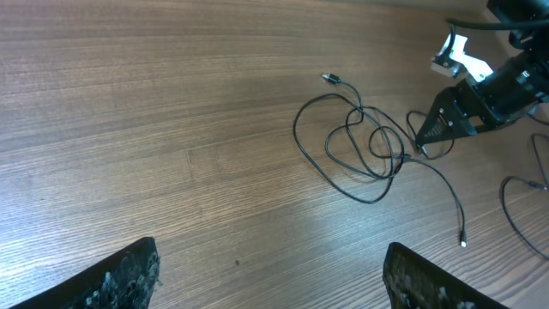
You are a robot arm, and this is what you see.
- the spot at (111,159) depth estimate: 0.32 m
- depth reading for the spot at (254,65): 0.45 m
- the spot at (226,218) vs the spot at (418,154) nearer: the spot at (226,218)
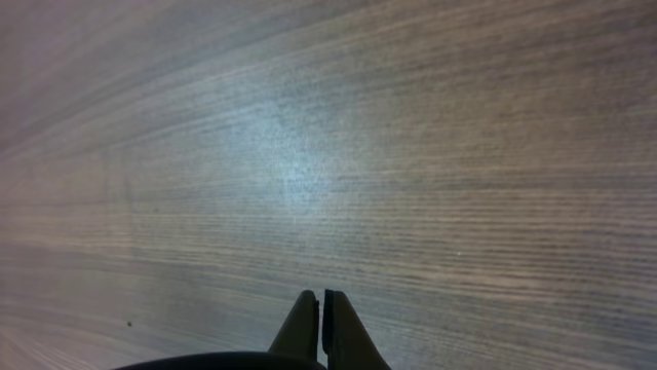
- the spot at (538,217) depth estimate: 0.15 m
- depth reading for the spot at (208,159): 0.25 m
- the spot at (517,169) vs the spot at (157,324) nearer: the spot at (517,169)
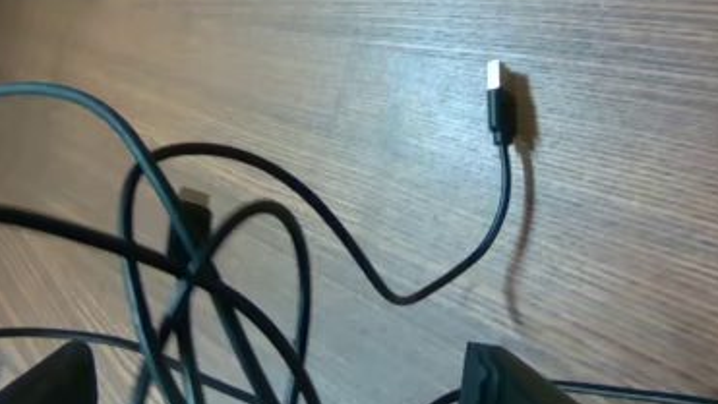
- the spot at (540,165) depth estimate: 0.25 m
- depth reading for the spot at (235,74): 0.38 m
- the spot at (531,285) vs the spot at (407,70) nearer: the spot at (531,285)
